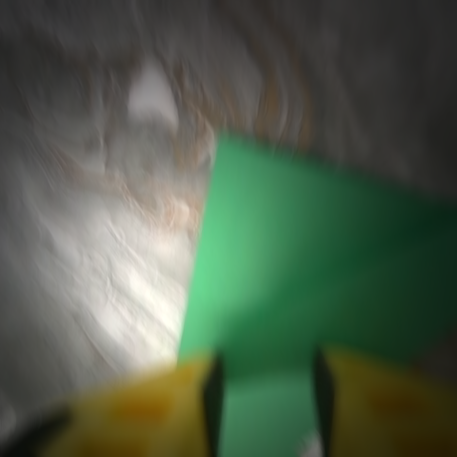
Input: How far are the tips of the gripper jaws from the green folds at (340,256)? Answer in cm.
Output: ~3.4 centimeters
